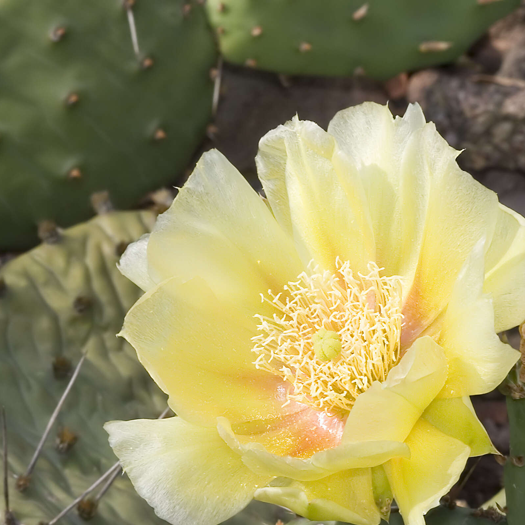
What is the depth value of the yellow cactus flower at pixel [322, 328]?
28.1 cm

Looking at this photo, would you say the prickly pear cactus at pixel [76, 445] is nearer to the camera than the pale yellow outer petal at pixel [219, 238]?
no

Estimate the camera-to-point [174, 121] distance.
38.7 cm

